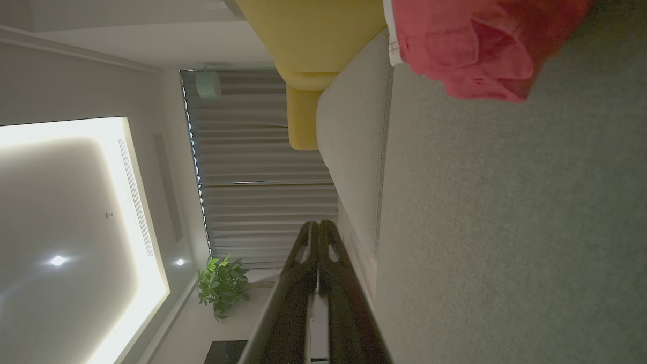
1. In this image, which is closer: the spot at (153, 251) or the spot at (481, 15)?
The spot at (481, 15).
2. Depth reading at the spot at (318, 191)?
3.92 meters.
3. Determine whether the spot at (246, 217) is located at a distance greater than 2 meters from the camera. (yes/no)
Yes.
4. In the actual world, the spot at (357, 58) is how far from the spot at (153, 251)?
3.21 meters.
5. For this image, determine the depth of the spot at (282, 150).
3.74 meters.
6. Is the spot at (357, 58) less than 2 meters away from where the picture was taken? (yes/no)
Yes.
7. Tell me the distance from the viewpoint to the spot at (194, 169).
3.72 meters.
